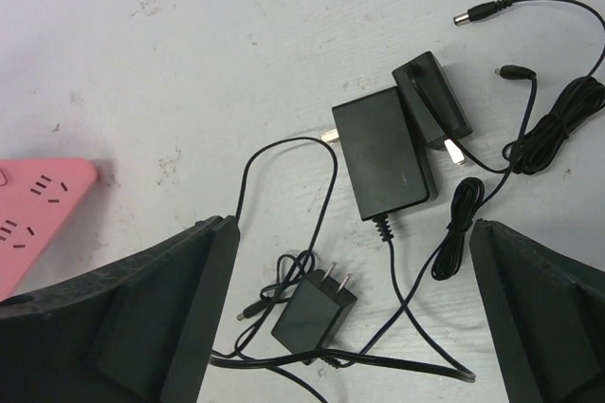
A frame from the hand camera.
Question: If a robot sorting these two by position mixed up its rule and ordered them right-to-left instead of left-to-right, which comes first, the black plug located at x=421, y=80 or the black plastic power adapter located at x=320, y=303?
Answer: The black plug.

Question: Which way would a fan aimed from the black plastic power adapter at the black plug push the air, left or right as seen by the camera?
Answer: Right.

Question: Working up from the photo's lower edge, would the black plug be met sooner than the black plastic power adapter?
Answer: No.

